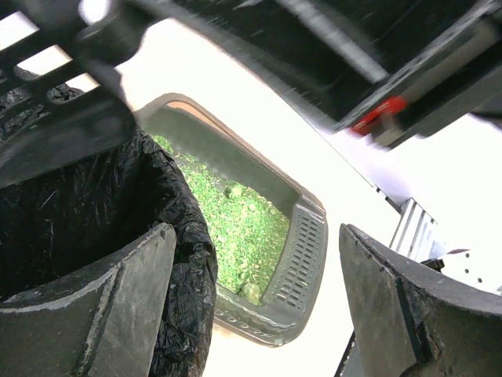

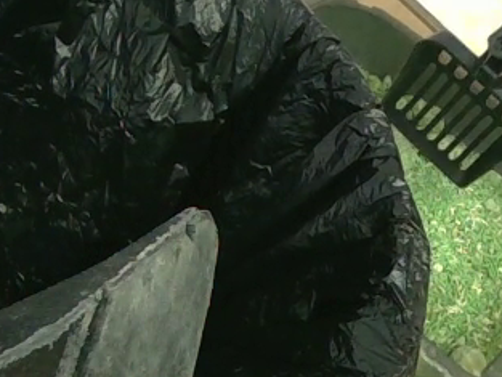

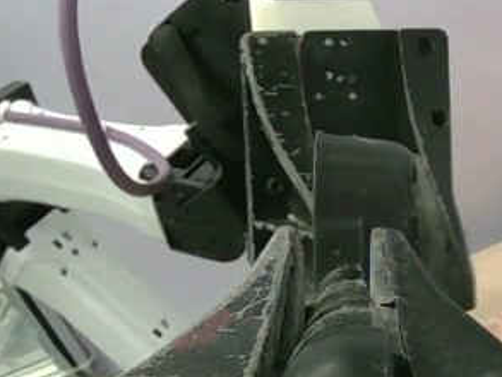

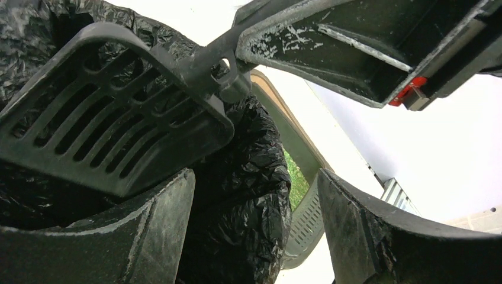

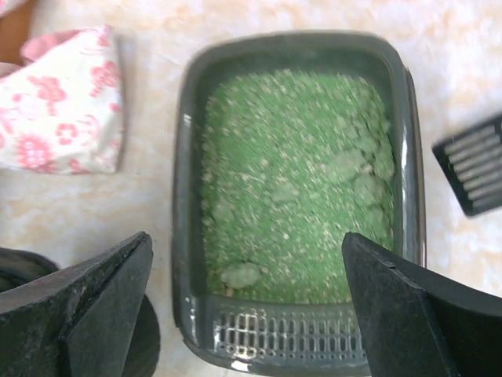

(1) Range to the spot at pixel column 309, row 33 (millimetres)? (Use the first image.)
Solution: 98 millimeters
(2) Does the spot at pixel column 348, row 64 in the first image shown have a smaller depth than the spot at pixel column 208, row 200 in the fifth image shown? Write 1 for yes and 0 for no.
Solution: 1
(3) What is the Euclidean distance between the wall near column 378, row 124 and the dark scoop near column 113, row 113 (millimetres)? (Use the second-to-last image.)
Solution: 796 millimeters
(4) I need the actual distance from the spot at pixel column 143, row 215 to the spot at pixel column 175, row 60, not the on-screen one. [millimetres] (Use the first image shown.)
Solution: 556 millimeters
